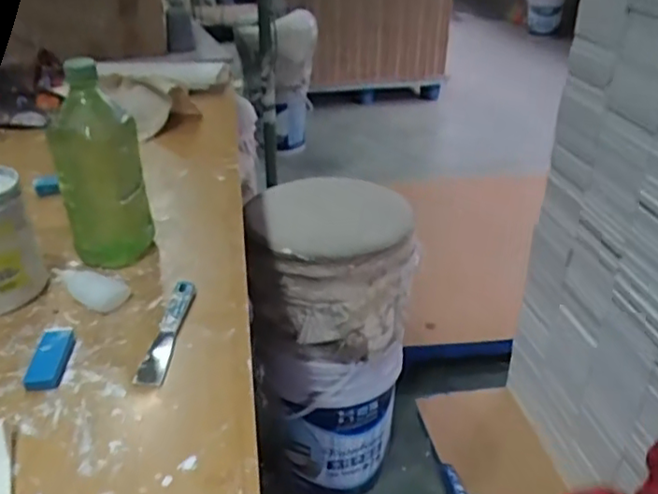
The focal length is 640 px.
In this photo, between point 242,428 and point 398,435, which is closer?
point 242,428

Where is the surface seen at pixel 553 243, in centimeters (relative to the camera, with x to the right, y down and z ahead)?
(40.7, -0.6, 116.4)

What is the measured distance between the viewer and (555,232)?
1155 millimetres

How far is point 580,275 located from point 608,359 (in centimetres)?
15.2

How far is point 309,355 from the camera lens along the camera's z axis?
1144mm

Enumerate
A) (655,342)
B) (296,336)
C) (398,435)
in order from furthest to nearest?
(398,435), (296,336), (655,342)

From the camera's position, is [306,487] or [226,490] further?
[306,487]

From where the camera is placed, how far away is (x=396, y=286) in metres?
1.104

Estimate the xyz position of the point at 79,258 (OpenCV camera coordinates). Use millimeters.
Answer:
(-272, 13, 702)

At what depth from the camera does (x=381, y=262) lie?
106.4 centimetres

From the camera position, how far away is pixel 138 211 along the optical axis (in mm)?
703

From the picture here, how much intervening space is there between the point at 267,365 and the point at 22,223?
65.9 cm

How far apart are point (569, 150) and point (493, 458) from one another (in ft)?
2.091

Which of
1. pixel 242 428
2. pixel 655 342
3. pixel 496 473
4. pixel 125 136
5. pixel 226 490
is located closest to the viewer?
pixel 226 490

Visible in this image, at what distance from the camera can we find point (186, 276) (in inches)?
26.95

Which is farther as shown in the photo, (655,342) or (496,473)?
(496,473)

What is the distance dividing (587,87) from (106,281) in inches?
32.25

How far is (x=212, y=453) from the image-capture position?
1.561ft

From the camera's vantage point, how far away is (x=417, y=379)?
1.642m

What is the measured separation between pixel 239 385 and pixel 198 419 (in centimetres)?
4.7

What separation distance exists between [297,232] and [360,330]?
251 millimetres

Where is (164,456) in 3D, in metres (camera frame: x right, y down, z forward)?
(-0.121, 0.154, 0.472)

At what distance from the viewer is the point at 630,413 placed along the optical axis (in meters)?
0.999
